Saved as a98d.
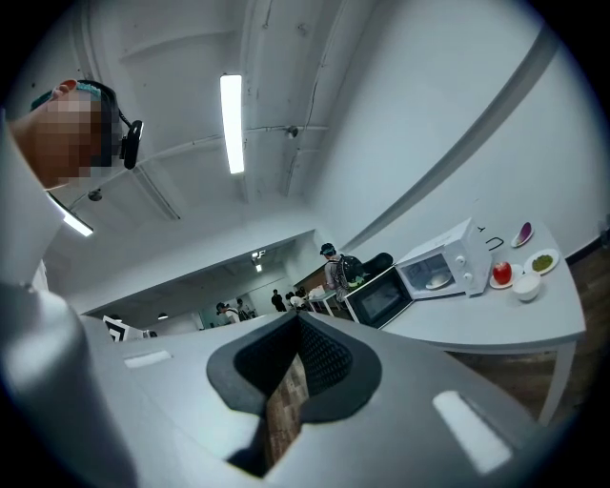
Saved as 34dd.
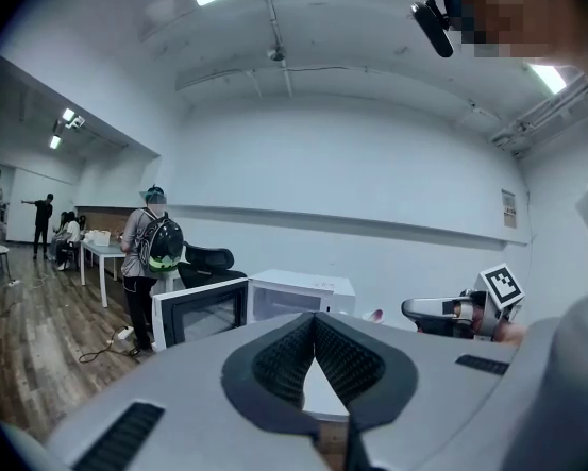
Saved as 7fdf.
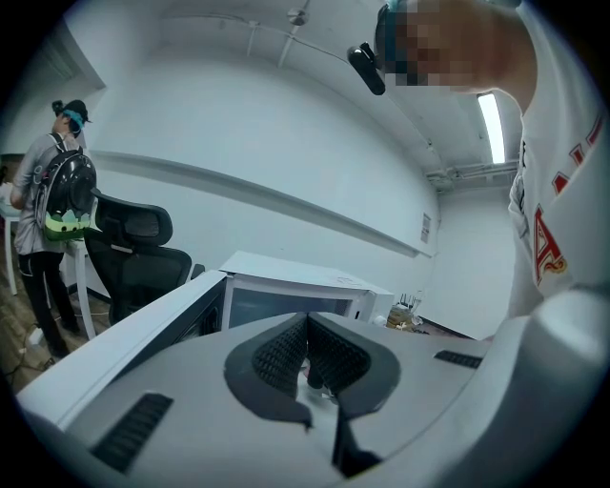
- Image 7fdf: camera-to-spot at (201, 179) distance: 3.5 feet
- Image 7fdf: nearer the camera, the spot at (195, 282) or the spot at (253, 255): The spot at (195, 282)
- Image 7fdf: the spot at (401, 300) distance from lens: 7.6 feet
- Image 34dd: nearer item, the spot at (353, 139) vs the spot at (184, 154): The spot at (353, 139)
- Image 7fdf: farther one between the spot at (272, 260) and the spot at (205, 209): The spot at (205, 209)
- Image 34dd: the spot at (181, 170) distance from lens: 6.3 feet
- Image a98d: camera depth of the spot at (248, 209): 9.5 feet
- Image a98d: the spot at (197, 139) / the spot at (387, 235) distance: 9.9 feet
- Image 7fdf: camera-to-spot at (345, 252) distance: 5.6 feet
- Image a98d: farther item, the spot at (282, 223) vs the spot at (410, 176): The spot at (282, 223)
